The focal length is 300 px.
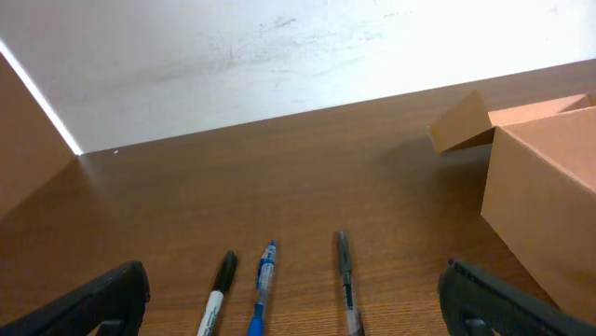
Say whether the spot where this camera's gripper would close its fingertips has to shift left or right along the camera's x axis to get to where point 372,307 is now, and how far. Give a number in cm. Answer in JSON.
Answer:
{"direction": "right", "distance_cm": 6.0}

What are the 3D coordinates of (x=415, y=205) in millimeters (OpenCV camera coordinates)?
(128, 40, 330)

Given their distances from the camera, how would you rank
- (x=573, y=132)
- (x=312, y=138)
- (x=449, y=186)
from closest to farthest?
1. (x=573, y=132)
2. (x=449, y=186)
3. (x=312, y=138)

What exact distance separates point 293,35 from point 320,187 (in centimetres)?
30.0

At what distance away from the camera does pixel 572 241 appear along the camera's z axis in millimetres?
189

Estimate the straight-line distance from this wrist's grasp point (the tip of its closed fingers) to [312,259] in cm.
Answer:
21.0

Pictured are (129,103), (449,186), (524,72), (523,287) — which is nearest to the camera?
(523,287)

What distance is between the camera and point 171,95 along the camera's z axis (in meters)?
0.605

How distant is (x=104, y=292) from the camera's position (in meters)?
0.075

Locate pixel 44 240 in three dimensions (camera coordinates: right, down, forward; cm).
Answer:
(-36.0, 10.1, 42.3)

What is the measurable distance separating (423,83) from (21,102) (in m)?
0.778

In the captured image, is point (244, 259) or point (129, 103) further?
point (129, 103)

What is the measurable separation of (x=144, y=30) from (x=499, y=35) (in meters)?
0.630

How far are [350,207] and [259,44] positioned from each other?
35.8 centimetres

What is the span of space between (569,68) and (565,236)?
1.644 ft

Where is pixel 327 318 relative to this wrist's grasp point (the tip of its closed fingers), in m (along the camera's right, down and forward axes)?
(0.024, 0.088, 0.149)

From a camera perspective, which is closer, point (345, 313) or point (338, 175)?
point (345, 313)

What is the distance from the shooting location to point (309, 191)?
39.0 centimetres

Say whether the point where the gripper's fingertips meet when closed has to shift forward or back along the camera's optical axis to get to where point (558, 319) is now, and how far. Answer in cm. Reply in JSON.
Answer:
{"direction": "back", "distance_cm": 3.7}

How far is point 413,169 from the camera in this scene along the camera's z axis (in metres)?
0.385

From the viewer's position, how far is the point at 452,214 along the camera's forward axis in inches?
12.16

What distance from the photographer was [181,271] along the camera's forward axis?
32.0 cm

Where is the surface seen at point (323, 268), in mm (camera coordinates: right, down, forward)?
(23, 94, 286)

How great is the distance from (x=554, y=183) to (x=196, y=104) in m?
0.579

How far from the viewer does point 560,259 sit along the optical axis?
0.203 meters

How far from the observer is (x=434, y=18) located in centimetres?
51.3
